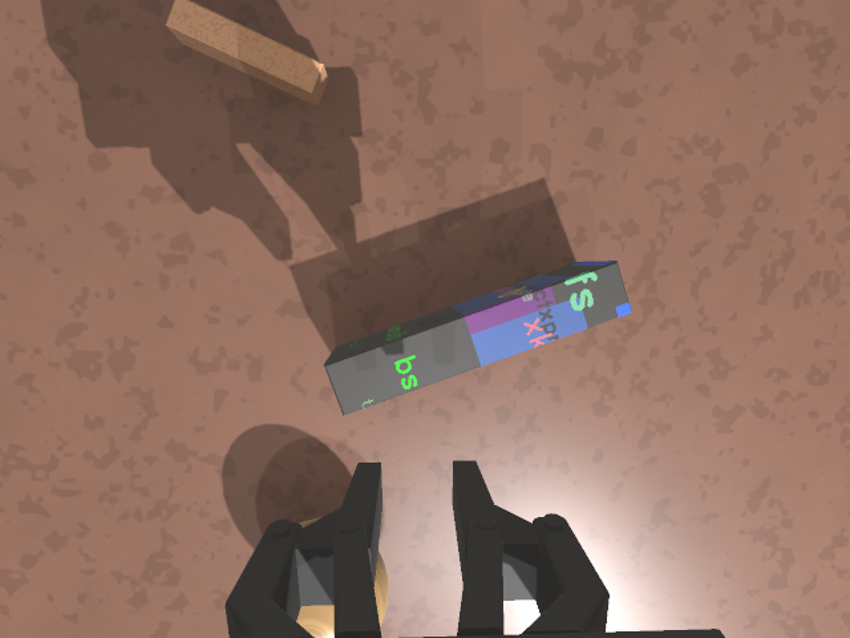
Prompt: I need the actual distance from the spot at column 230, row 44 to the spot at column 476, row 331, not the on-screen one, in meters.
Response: 0.144

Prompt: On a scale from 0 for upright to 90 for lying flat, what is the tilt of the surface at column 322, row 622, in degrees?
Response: 68

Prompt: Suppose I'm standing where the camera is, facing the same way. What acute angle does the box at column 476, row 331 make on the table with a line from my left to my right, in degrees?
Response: 19

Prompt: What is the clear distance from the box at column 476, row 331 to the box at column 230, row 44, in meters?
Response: 0.099

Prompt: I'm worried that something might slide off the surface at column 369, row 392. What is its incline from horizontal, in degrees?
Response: 0

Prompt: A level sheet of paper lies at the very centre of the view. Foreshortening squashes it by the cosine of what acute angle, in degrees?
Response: 8

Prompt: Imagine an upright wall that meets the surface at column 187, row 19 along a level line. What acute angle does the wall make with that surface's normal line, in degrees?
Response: 0

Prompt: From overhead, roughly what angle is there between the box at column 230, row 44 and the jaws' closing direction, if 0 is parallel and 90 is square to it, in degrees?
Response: 24

